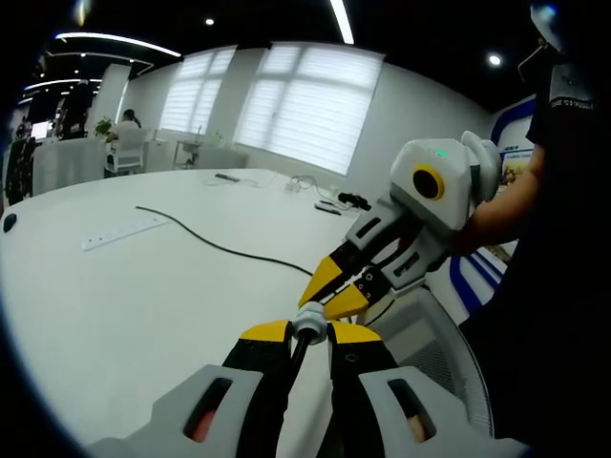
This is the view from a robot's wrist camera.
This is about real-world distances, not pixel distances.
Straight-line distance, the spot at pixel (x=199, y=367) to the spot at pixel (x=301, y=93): 10 ft.
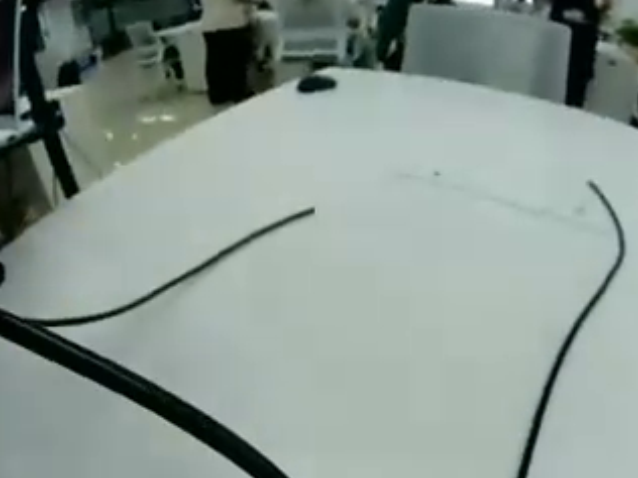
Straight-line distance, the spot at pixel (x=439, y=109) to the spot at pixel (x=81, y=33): 19 ft.
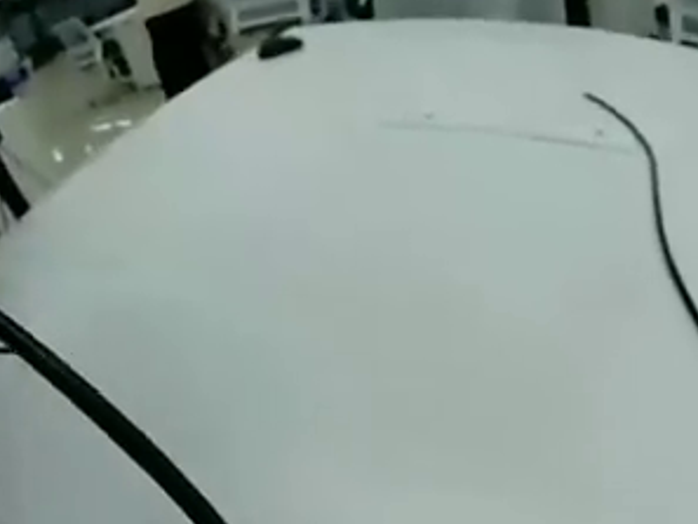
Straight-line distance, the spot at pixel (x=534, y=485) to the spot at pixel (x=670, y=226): 1 ft.
